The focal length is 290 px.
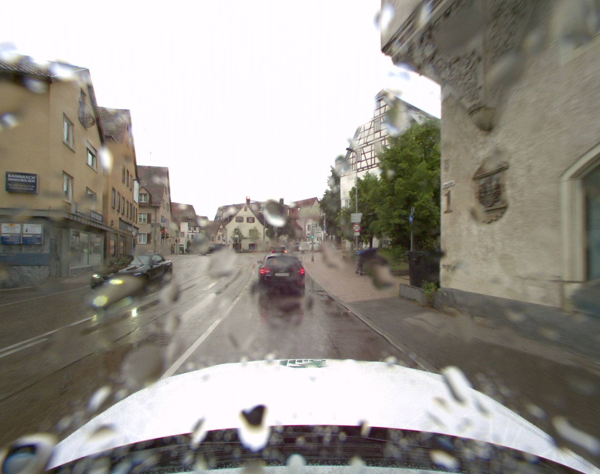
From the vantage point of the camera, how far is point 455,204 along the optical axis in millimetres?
6360

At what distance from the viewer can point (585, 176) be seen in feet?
13.3

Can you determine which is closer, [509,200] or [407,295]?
[509,200]

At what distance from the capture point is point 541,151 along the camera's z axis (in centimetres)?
448

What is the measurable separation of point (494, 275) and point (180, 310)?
23.5 ft

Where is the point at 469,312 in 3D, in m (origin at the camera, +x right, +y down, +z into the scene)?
(3.47, 1.53, 5.82)

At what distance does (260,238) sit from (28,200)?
55.5m

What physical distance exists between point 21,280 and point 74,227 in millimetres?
3763

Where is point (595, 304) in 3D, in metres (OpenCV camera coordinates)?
(3.96, 0.90, 3.83)

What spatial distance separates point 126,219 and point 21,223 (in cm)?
1670

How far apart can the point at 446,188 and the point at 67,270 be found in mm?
16946

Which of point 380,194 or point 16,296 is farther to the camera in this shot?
point 380,194

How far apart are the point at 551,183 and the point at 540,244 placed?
914 mm

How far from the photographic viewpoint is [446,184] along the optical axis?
665 centimetres

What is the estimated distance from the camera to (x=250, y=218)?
7110 cm

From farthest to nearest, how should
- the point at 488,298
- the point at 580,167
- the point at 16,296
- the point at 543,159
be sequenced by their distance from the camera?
1. the point at 16,296
2. the point at 488,298
3. the point at 543,159
4. the point at 580,167

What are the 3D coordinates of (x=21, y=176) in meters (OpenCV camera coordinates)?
(-11.60, -2.44, 12.02)

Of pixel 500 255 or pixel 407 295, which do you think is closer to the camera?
pixel 500 255

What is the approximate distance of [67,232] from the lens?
1432 centimetres

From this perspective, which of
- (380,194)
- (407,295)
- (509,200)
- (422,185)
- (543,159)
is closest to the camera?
(543,159)

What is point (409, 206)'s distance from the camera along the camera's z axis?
1645cm

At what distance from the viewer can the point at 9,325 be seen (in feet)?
20.0

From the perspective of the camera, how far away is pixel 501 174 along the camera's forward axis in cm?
521
